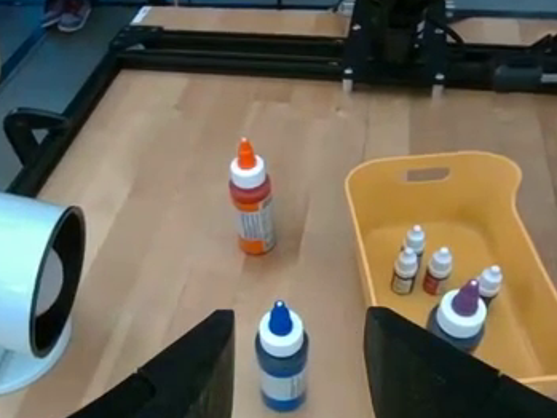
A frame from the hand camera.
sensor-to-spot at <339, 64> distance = 66.4 centimetres.
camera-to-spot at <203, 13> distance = 81.0 centimetres.
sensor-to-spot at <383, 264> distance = 45.7 centimetres.
